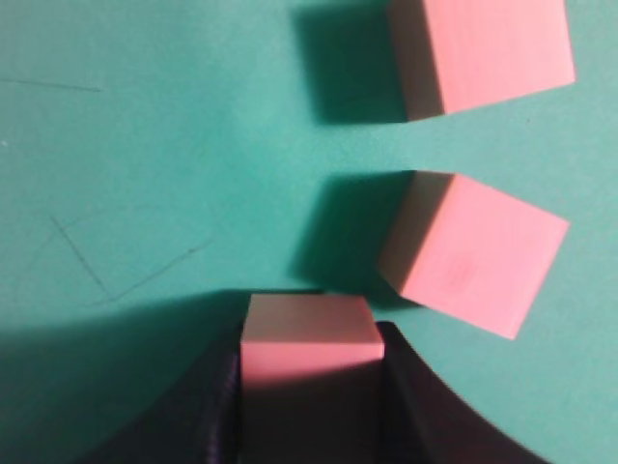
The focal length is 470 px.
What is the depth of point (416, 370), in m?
0.09
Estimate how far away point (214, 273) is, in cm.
13.6
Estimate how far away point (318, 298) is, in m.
0.13
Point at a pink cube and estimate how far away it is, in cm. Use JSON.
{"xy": [468, 53], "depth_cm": 10.3}
